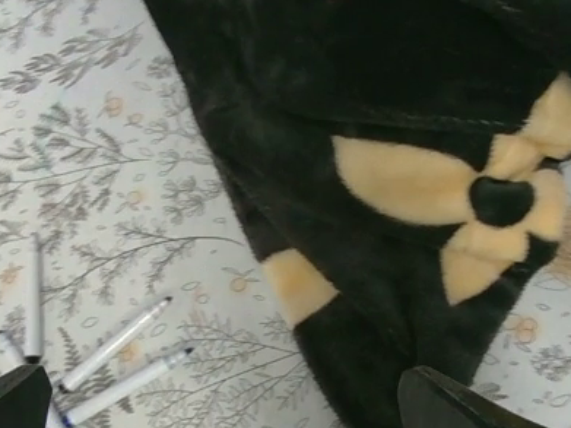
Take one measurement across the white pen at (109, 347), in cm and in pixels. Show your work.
Real size ≈ 8.3 cm
Opposite edges: (62, 389), (169, 297)
Size in the image = √((169 - 62)² + (389 - 297)²) = 141 px
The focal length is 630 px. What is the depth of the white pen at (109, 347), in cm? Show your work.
Distance from the camera = focal length × real size / size in the image = 630 × 8.3 / 141 = 37.1 cm
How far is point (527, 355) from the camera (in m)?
0.32
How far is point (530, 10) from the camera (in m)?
0.23
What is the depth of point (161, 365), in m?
0.36
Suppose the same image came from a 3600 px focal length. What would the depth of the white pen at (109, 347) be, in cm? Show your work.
Distance from the camera = focal length × real size / size in the image = 3600 × 8.3 / 141 = 211.9 cm
